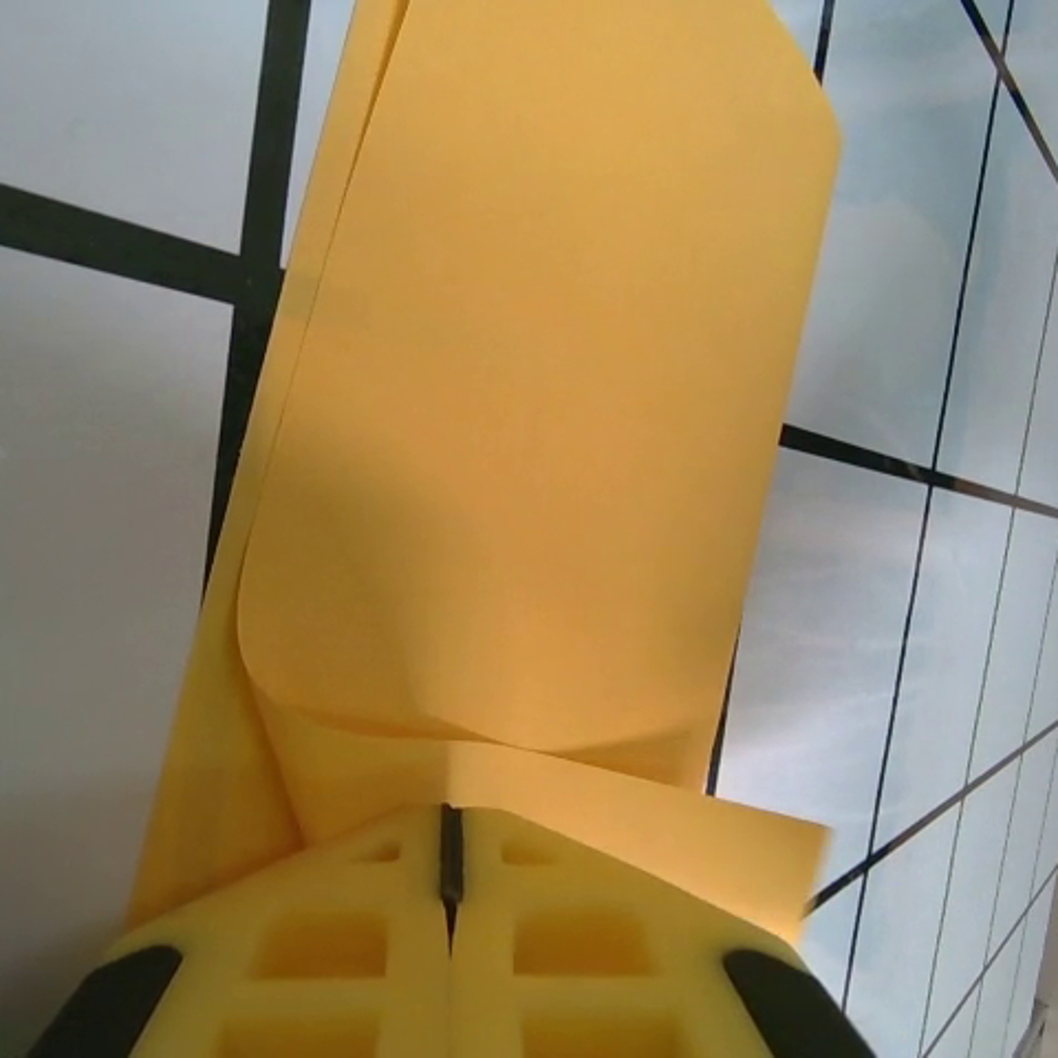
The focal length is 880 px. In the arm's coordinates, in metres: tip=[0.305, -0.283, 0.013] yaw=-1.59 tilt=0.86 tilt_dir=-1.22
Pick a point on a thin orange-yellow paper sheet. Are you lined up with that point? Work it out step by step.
Thin orange-yellow paper sheet: pixel (479, 583)
Going straight down, the gripper lands at: (425, 838)
Gap right in the image ≈ 0.007 m
Gap up in the image ≈ 0.028 m
Image right, in the arm's axes = (cos(yaw), sin(yaw)) = (cos(-1.59), sin(-1.59)) = (-0.019, -1.000)
Image up, in the arm's axes = (-sin(yaw), cos(yaw)) = (1.000, -0.019)
Move = gap right × image right + gap up × image up = 0.007 × (-0.019, -1.000) + 0.028 × (1.000, -0.019) = (0.028, -0.008) m
New position = tip + move = (0.305, -0.283) + (0.028, -0.008) = (0.333, -0.291) m
Length of the move = √(0.028² + (-0.008)²) = 0.029 m
Lined up (within 0.02 m)? 0.029 ≥ 0.02, so no
